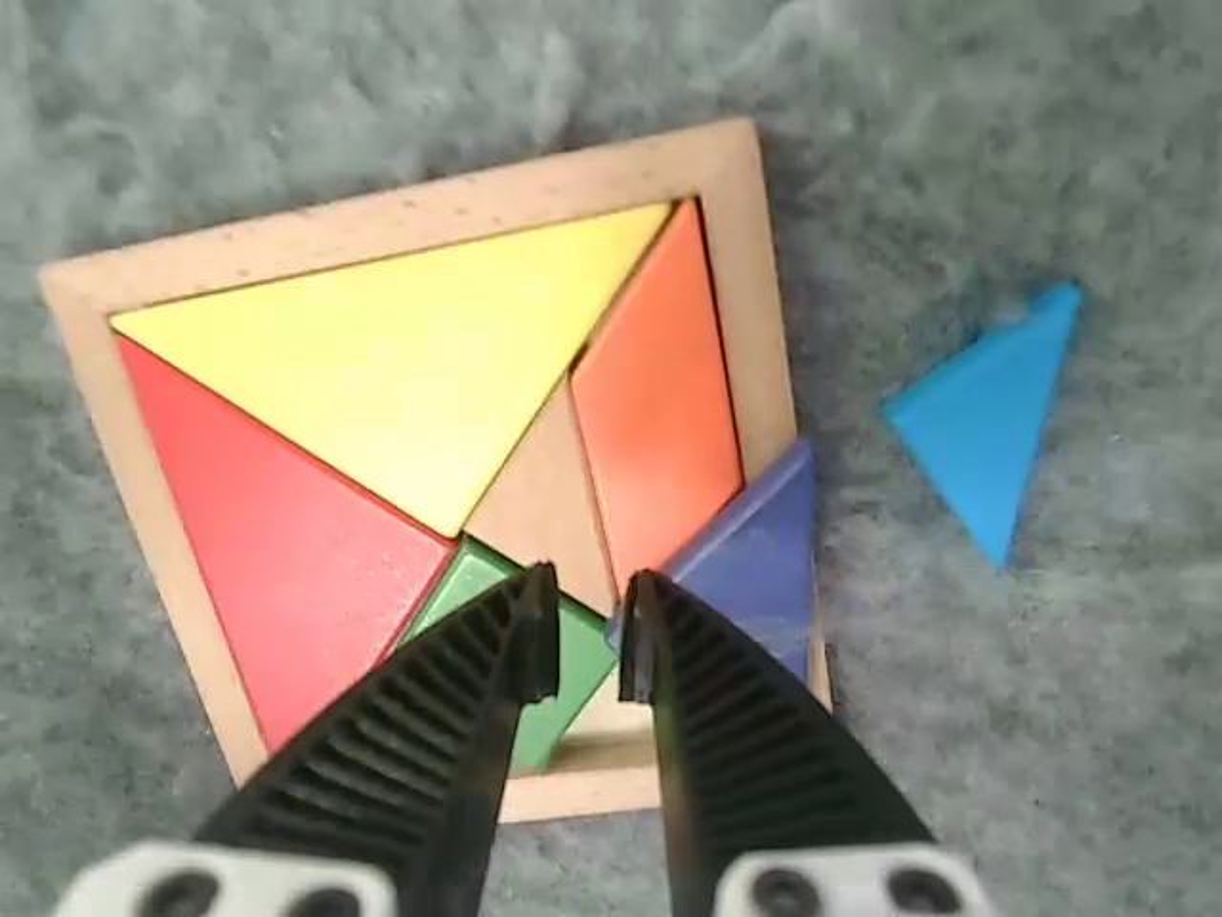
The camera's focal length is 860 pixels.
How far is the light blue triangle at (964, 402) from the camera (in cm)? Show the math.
Physical size ≈ 2.2 cm
Edges: (909, 387), (1041, 425)
Size in the image = √((1041 - 909)² + (425 - 387)²) = 137 px
Depth = focal length × physical size / size in the image = 860 × 2.2 / 137 = 13.8 cm
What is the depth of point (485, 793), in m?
0.097
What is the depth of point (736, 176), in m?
0.135
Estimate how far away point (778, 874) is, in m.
0.075
